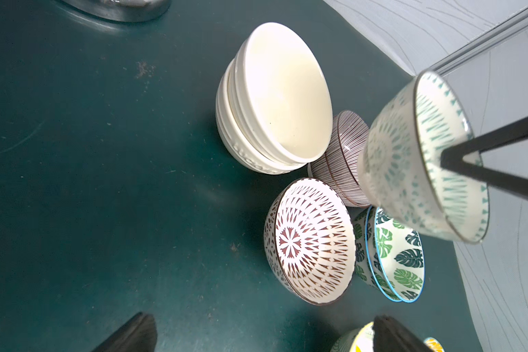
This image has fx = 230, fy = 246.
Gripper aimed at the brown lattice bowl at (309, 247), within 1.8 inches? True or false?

False.

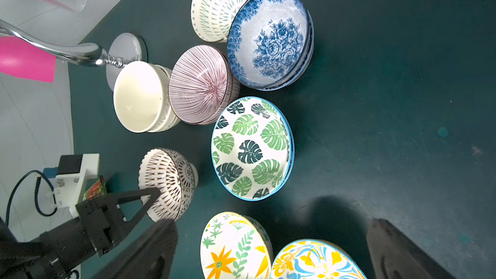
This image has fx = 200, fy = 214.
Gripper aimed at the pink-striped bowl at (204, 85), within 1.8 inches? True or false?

False.

